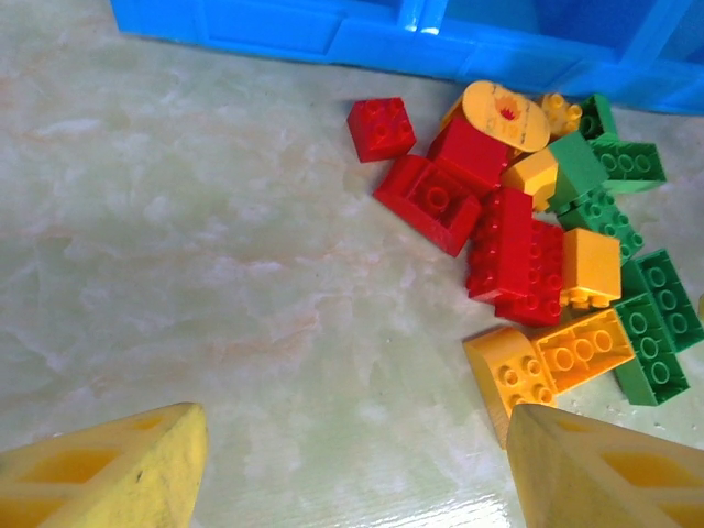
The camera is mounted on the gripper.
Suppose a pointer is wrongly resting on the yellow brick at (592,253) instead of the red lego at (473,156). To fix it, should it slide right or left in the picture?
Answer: Left.
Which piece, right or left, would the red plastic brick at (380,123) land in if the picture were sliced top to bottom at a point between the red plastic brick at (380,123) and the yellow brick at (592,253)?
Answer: Left.
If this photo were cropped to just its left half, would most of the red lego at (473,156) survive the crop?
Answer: No.
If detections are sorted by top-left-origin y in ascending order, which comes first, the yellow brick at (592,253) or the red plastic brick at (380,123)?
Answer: The red plastic brick.
